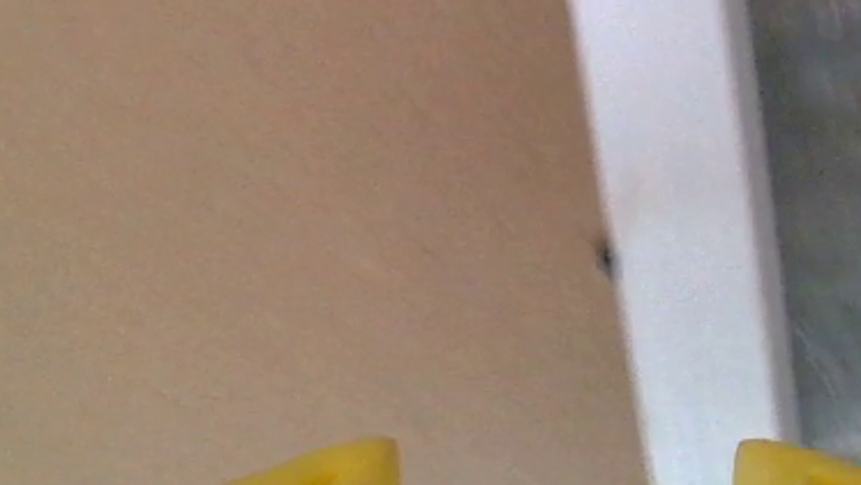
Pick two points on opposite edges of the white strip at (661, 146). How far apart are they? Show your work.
Real size ≈ 2.3 cm
Edge pixels: (597, 157), (759, 131)
Size in pixels = √((759 − 597)² + (157 − 131)²) = 164 px
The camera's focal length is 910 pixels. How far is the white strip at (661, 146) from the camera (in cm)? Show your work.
Distance = focal length × real size / size in pixels = 910 × 2.3 / 164 = 12.8 cm
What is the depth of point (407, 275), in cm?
15.2
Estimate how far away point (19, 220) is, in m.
0.174
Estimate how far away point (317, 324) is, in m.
0.161
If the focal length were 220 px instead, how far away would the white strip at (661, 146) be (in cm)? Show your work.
Distance = focal length × real size / size in pixels = 220 × 2.3 / 164 = 3.1 cm
